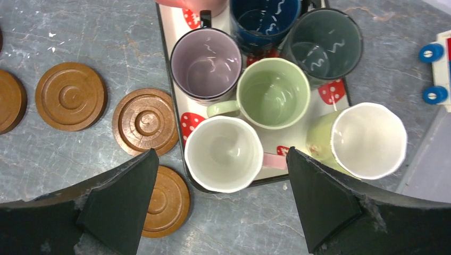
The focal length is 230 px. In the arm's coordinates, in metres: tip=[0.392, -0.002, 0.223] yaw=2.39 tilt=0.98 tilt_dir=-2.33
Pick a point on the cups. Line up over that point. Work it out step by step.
Cups: pixel (273, 92)
Where the gripper would land: (222, 151)
Error right in the image ~ 0.081 m
Error up in the image ~ 0.092 m
Image right, in the arm's axes = (cos(yaw), sin(yaw)) = (cos(2.39), sin(2.39)) = (-0.731, 0.683)
Image up, in the arm's axes = (-sin(yaw), cos(yaw)) = (-0.683, -0.731)
Move = error right * image right + error up * image up = 0.081 * (-0.731, 0.683) + 0.092 * (-0.683, -0.731) = (-0.122, -0.012) m
New position = tip + move = (0.392, -0.002) + (-0.122, -0.012) = (0.270, -0.014) m
Length of the move = sqrt((-0.122)**2 + (-0.012)**2) = 0.123 m
Already lined up (within 0.02 m)? 0.123 >= 0.02, so no
